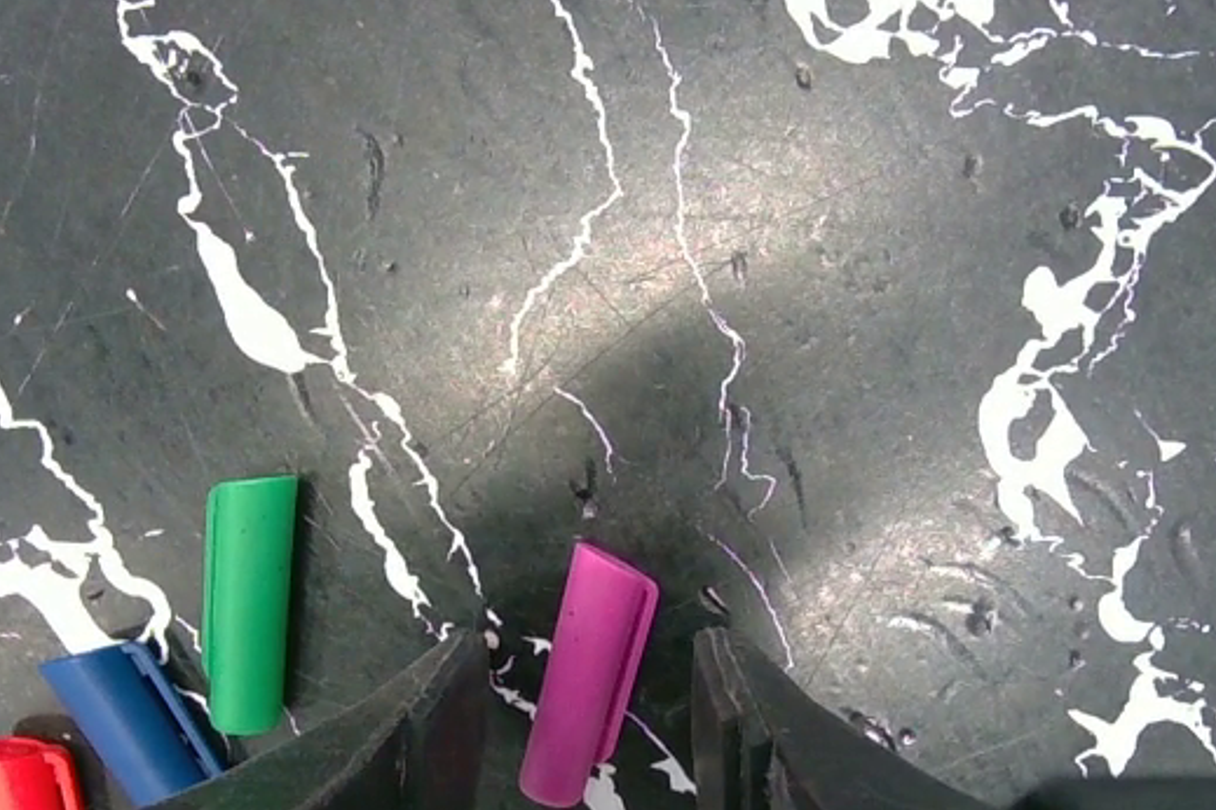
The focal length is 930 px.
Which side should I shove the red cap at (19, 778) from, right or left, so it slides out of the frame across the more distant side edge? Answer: Left.
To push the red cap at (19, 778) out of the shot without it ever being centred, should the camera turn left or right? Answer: Right.
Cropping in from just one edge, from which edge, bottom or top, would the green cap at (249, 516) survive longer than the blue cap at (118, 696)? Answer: Bottom.
